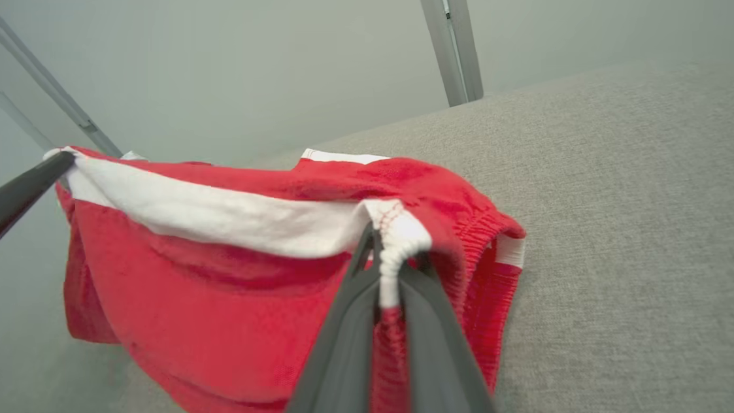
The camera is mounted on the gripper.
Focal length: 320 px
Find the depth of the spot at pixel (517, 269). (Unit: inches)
approx. 6.4 inches
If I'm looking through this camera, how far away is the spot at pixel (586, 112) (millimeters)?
approx. 259 millimeters
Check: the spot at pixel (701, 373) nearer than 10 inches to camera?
yes
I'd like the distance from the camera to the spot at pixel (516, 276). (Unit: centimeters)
approx. 16.2 centimeters
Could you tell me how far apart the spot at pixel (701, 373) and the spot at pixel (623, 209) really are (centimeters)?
approx. 9.0 centimeters
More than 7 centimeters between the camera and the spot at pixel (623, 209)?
yes
